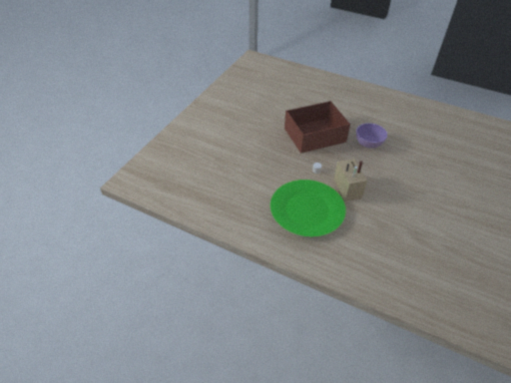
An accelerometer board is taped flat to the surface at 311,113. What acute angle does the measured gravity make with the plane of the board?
About 0°.
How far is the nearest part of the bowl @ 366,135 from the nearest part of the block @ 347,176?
About 0.117 m.
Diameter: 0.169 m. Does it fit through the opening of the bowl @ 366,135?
No.
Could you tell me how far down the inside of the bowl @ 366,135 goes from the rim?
About 0.034 m.
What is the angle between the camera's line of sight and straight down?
About 43°.
